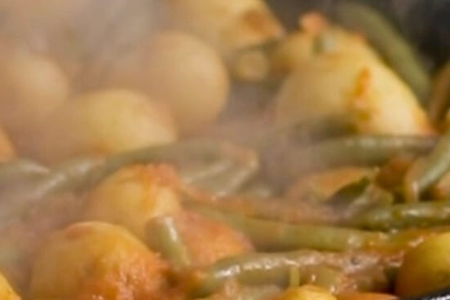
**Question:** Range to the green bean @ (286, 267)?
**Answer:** 72.0 cm or so.

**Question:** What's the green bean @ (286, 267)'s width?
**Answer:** Close to 0.8 cm.

